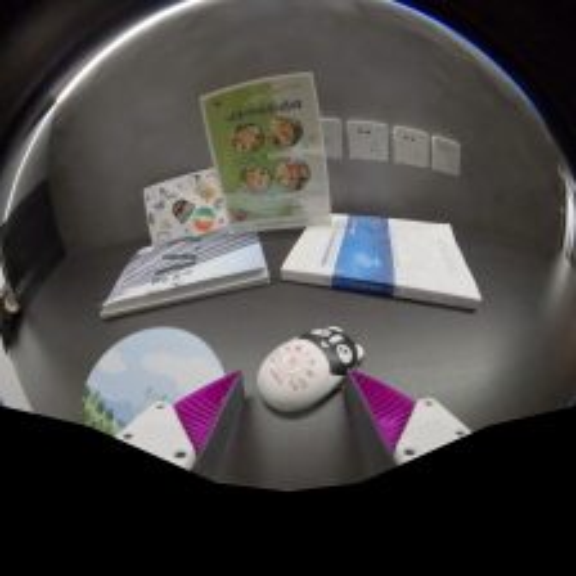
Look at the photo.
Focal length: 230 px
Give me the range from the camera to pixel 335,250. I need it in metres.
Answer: 0.339m or so.
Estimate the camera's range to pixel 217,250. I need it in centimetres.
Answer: Roughly 39.7cm from the viewpoint.
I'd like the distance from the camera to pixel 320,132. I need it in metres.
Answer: I'd estimate 0.320m.
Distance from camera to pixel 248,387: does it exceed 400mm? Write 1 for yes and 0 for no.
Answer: 0
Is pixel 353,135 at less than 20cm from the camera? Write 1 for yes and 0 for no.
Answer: 0
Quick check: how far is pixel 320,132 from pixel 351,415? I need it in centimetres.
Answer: Looks like 40.9cm.
